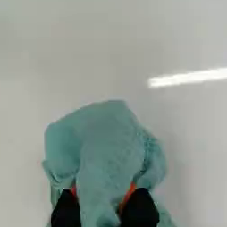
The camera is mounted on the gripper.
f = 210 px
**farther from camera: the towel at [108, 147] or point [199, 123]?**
Point [199, 123].

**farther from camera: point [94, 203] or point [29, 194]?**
Point [29, 194].

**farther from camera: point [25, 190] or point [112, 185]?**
Point [25, 190].

